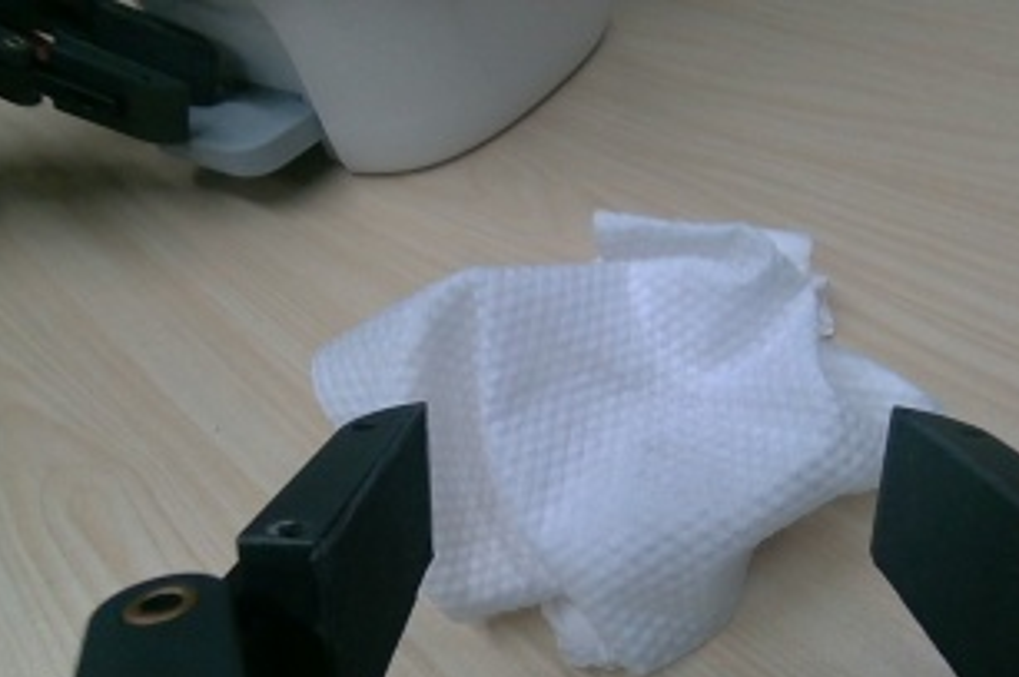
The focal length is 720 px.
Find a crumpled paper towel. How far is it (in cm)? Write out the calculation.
Position in the image: (628, 449)
Edges: (548, 267), (739, 601)
Size in the image = √((739 − 548)² + (601 − 267)²) = 385 px
True size ≈ 8.3 cm
Distance from the camera = focal length × true size ÷ size in the image = 720 × 8.3 ÷ 385 = 15.5 cm
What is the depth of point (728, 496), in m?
0.142
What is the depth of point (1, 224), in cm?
29.7
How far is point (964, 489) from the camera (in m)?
0.081
